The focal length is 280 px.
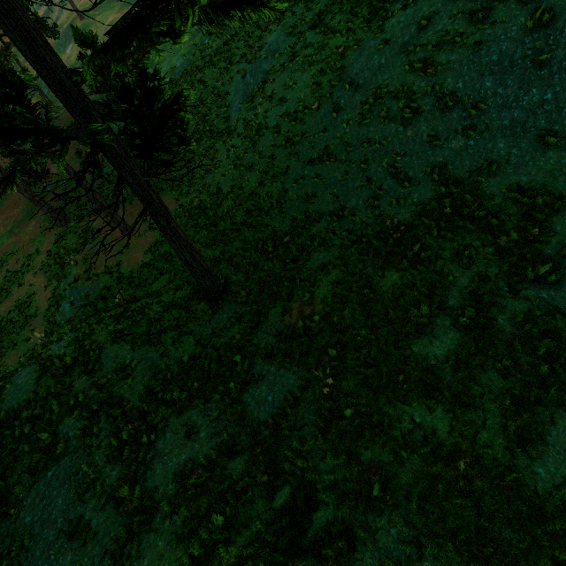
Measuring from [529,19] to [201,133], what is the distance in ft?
69.3

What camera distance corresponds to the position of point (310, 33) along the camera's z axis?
1698 cm

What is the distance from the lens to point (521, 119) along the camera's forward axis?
8.73m

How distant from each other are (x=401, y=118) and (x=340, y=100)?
394 cm

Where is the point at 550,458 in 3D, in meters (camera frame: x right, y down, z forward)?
(4.94, 3.24, 5.23)

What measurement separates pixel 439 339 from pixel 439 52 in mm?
10447

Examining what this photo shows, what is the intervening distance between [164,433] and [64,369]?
502 cm

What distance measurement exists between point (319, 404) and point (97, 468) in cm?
580

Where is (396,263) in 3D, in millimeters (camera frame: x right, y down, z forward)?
(3627, -607, 9031)

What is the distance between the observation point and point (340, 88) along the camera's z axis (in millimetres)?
14094

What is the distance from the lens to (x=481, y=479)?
207 inches

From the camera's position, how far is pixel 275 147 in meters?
15.9

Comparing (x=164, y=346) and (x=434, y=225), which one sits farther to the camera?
(x=164, y=346)

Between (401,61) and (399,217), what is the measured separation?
6.86 metres

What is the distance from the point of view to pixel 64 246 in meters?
25.0

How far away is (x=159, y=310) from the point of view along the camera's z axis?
1341cm

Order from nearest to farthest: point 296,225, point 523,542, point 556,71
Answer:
point 523,542
point 556,71
point 296,225

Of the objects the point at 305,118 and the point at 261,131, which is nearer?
the point at 305,118

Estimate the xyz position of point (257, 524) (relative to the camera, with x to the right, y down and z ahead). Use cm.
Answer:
(-52, 500, 585)

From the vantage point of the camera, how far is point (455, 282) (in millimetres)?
7910

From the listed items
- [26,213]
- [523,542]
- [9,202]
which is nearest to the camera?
[523,542]

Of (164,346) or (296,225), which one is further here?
(296,225)

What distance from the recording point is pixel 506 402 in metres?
5.85
